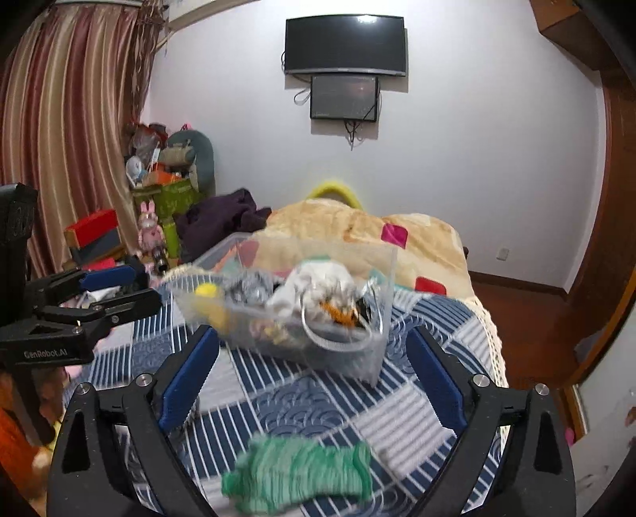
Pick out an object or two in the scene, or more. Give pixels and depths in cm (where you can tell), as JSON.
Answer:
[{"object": "clear plastic bin", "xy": [382, 346]}, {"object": "silvery bag", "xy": [251, 288], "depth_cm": 25.4}, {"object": "white drawstring pouch", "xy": [318, 282], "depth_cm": 21.4}]

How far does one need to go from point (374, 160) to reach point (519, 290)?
151.8 centimetres

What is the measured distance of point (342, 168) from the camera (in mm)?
1454

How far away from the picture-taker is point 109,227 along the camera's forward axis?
2.848ft

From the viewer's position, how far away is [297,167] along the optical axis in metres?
1.527

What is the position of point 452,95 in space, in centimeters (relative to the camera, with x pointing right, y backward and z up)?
(84.5, -102.0, 100.1)

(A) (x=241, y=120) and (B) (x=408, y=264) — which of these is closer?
(B) (x=408, y=264)

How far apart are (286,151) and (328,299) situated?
150.1cm

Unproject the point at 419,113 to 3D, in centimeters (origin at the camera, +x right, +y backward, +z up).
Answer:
(64.2, -114.7, 89.0)

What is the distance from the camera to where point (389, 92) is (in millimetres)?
1138

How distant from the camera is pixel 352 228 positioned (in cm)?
76.0

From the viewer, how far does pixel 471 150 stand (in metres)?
1.150

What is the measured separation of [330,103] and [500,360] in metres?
1.448

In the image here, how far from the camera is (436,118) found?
3.704ft

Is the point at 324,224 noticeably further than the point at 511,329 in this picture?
No

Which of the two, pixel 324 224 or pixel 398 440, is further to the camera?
pixel 324 224

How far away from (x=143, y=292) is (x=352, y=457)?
0.190 metres

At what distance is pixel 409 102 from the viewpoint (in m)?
1.132
